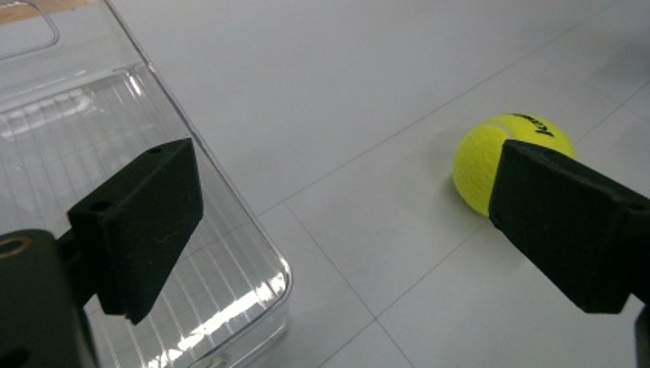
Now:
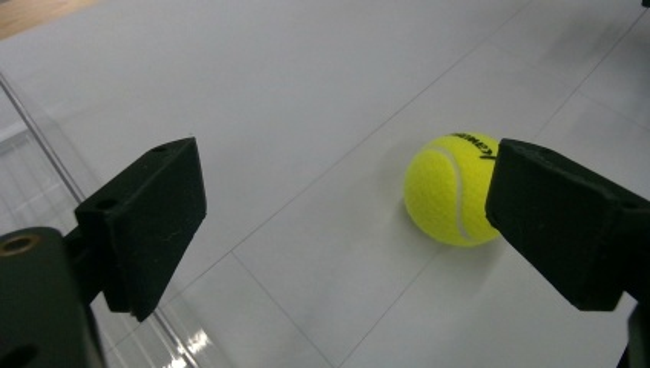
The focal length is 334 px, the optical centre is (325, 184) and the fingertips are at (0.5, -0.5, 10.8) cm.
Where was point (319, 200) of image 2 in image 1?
[369, 168]
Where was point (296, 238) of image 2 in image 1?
[345, 198]
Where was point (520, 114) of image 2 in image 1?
[565, 120]
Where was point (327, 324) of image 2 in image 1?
[369, 276]
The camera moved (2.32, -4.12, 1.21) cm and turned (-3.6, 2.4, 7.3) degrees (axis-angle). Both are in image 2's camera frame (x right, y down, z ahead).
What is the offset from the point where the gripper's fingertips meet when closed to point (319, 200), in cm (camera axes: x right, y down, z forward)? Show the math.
In image 1: (369, 168)
Lens distortion: small
Without the rotation = (369, 168) rotated by (3.6, -2.4, -7.3) degrees = (351, 142)
Parallax in y = 142 - 200 = -58 px
Pixels from centre = 142 - 184 = -42 px
Depth = (focal length * move down - pixels from centre * move ahead) / parallax = (334 * (-4.12) - (-42) * 1.21) / (-58) = (-1376.08 - (-50.82)) / (-58) = -1325.26 / (-58) = 22.8 cm
Right of the camera = (x - centre x) * depth / focal length = (319 - 325) * 22.8 / 334 = -0.4 cm
Down from the camera = (y - centre y) * depth / focal length = (200 - 184) * 22.8 / 334 = 1.1 cm
From the fingertips = (right, down, depth) - fingertips = (-0.4, 1.1, 22.8) - (0.5, -0.5, 10.8) = (-0.9, 1.6, 12.0) cm
Between the fingers? no
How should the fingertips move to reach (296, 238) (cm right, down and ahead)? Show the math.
In image 1: (345, 198)
Lens distortion: small
Without the rotation = (345, 198) rotated by (3.6, -2.4, -7.3) degrees = (331, 175)
Parallax in y = 175 - 238 = -63 px
Pixels from centre = 175 - 184 = -9 px
Depth = (focal length * move down - pixels from centre * move ahead) / parallax = (334 * (-4.12) - (-9) * 1.21) / (-63) = (-1376.08 - (-10.89)) / (-63) = -1365.19 / (-63) = 21.7 cm
Right of the camera = (x - centre x) * depth / focal length = (296 - 325) * 21.7 / 334 = -1.9 cm
Down from the camera = (y - centre y) * depth / focal length = (238 - 184) * 21.7 / 334 = 3.5 cm
From the fingertips = (right, down, depth) - fingertips = (-1.9, 3.5, 21.7) - (0.5, -0.5, 10.8) = (-2.4, 4.0, 10.9) cm
Between the fingers? no
